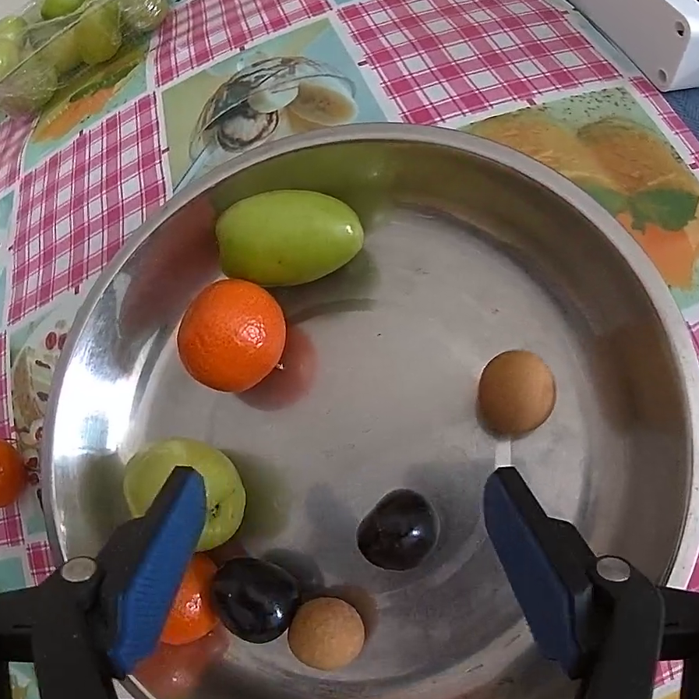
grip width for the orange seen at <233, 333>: 3.7 centimeters
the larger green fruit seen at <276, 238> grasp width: 3.5 centimeters
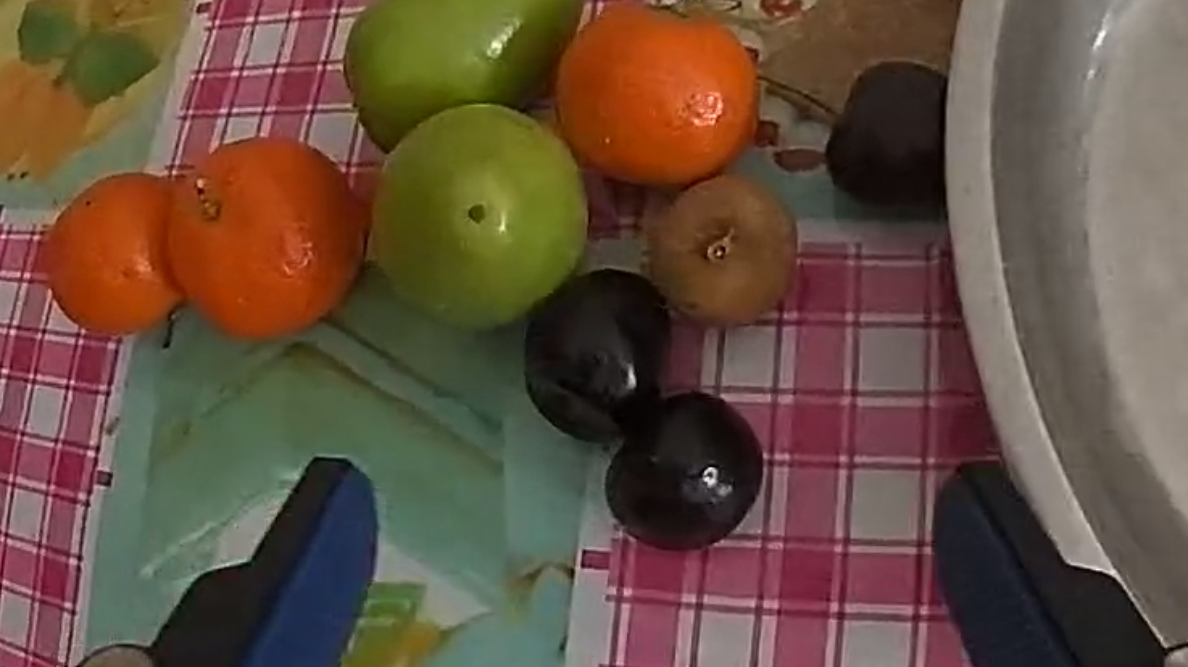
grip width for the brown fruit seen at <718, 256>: 2.6 centimeters
